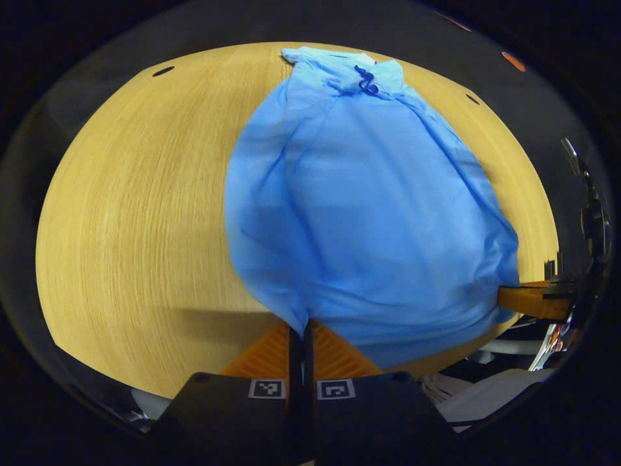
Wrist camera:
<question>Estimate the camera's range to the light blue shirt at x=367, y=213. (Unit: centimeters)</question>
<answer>16.8</answer>
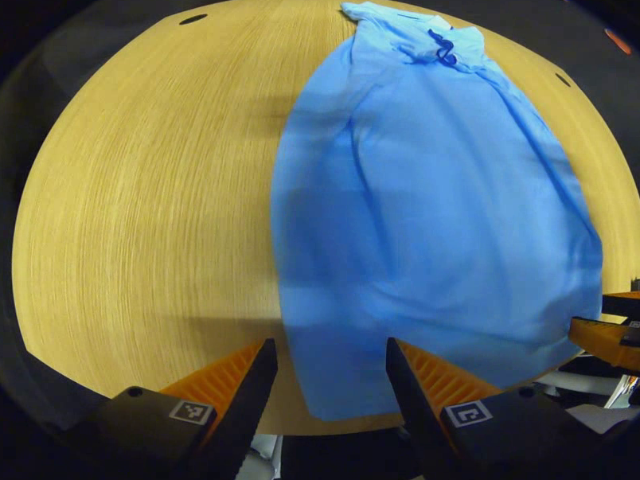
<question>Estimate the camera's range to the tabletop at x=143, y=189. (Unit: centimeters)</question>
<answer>16.6</answer>
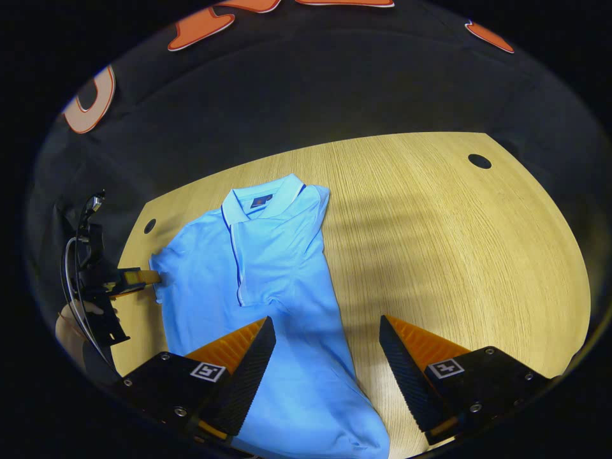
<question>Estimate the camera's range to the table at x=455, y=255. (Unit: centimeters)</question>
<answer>20.6</answer>
